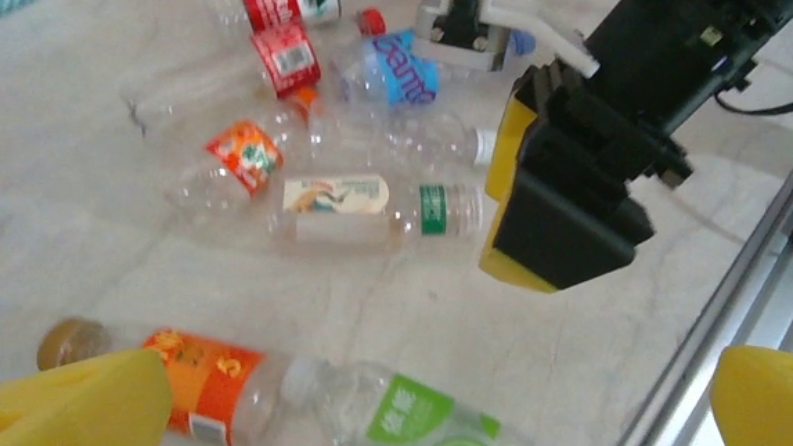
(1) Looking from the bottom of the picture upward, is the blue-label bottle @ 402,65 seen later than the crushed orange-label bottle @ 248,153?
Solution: yes
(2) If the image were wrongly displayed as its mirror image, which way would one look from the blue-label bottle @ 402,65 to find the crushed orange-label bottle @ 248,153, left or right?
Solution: right
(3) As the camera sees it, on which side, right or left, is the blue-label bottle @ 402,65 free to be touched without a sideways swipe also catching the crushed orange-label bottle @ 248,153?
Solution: right
